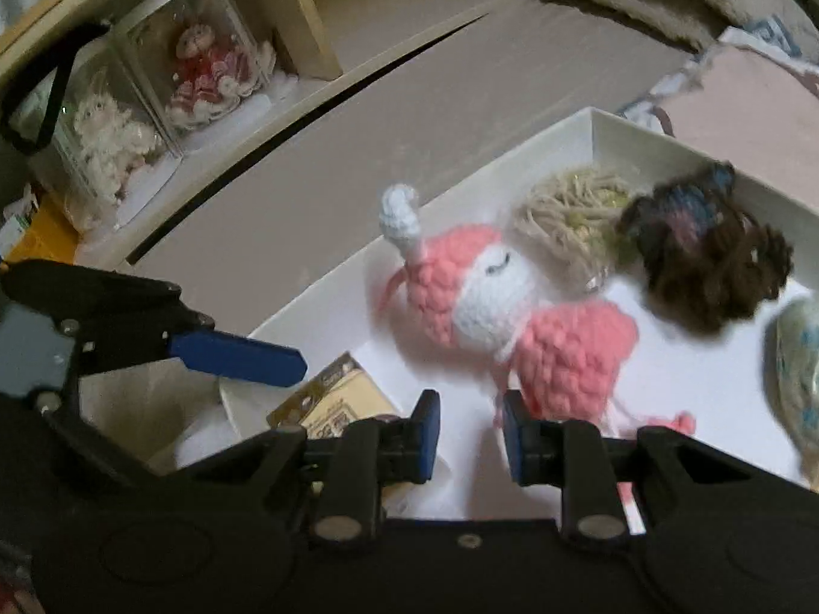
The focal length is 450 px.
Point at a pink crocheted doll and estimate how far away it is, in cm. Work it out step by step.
Location: (471, 290)
Edges: (395, 245), (614, 385)
Apparent size = √((614 − 395)² + (385 − 245)²) = 260 px
True size ≈ 9.7 cm
Distance = focal length × true size / apparent size = 450 × 9.7 / 260 = 16.8 cm
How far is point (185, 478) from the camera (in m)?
0.06
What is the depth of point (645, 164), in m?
0.26
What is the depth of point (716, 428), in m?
0.18
